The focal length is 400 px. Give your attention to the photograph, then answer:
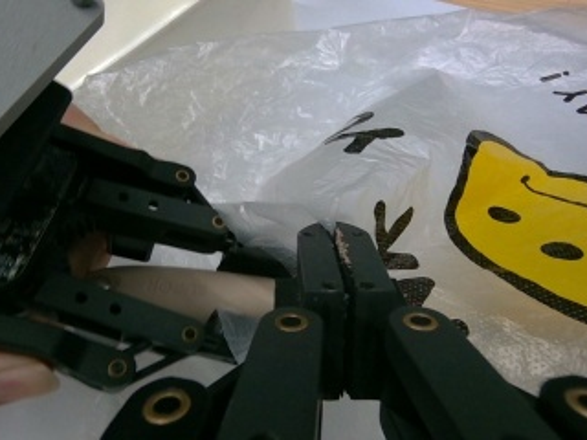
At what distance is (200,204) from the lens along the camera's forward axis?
145 mm

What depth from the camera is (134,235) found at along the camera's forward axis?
143 millimetres

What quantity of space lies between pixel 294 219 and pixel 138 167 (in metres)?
0.06

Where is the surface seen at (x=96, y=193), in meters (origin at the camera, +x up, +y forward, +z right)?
(0.008, 0.118, -0.059)

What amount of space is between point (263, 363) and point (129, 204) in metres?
0.07

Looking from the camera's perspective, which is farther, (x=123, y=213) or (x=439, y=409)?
(x=123, y=213)

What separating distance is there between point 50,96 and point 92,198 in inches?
1.72

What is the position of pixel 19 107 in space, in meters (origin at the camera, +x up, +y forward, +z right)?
(0.017, 0.060, -0.042)

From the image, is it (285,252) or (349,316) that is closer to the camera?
(349,316)

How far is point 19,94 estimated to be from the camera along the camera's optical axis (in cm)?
6.0

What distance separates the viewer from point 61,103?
0.08 m

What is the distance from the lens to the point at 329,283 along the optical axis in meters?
0.10

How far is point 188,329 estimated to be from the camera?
0.11m

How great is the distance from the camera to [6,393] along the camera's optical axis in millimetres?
83

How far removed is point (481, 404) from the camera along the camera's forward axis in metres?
0.06

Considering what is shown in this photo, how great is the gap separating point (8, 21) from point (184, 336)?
0.250ft

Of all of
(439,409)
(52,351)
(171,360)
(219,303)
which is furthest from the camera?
(219,303)
